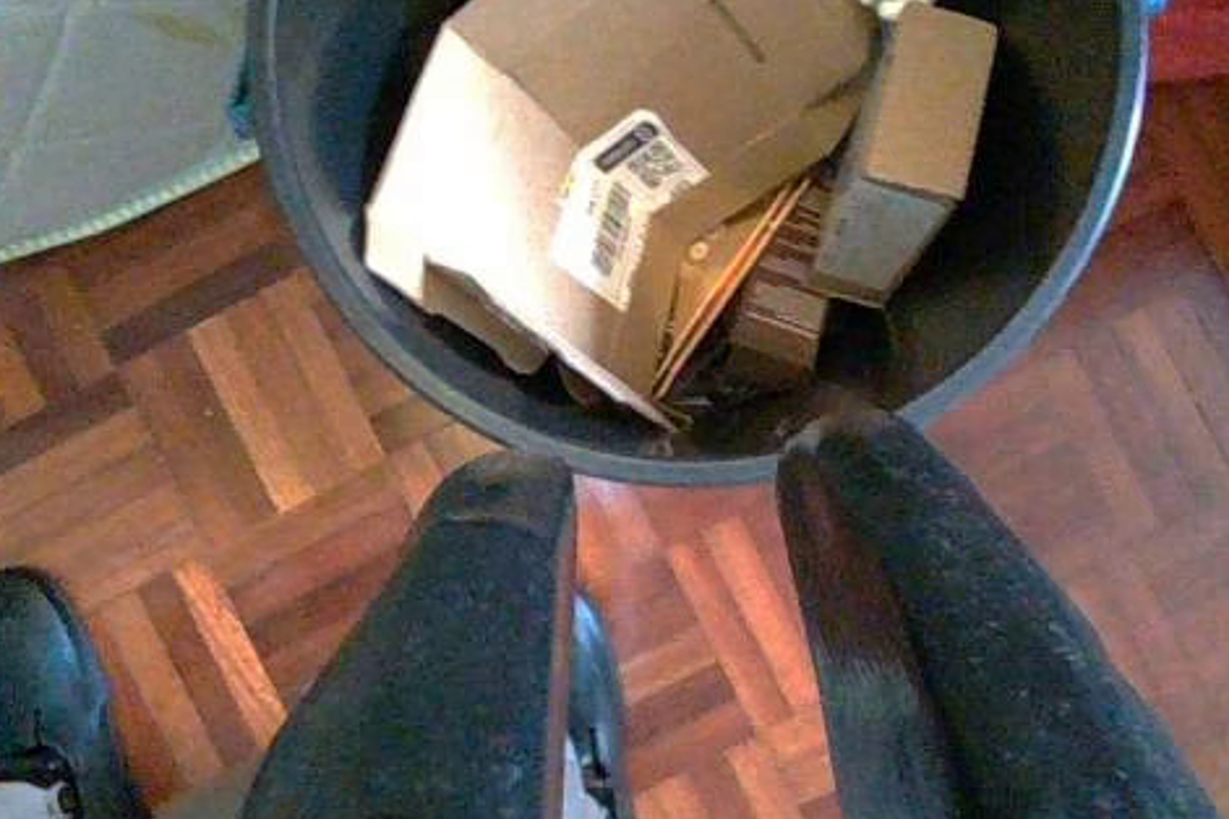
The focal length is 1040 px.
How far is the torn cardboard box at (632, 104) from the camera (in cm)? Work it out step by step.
Physical size ~ 15.6 cm
Edge pixels: (472, 2), (766, 191)
Size in the image = sqrt((766 - 472)**2 + (191 - 2)**2) = 350 px
Distance from the camera = focal length * physical size / size in the image = 1040 * 15.6 / 350 = 46.4 cm
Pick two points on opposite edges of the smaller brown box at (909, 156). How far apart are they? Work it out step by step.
Physical size ~ 13.5 cm
Edge pixels: (868, 303), (951, 12)
Size in the image = sqrt((951 - 868)**2 + (303 - 12)**2) = 303 px
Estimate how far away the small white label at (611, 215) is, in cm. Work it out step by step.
Physical size ~ 7.9 cm
Edge pixels: (574, 276), (664, 129)
Size in the image = sqrt((664 - 574)**2 + (276 - 129)**2) = 172 px
Distance from the camera = focal length * physical size / size in the image = 1040 * 7.9 / 172 = 47.8 cm
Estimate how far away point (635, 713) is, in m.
0.635
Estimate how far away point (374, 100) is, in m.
0.406
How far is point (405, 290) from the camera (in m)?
0.373
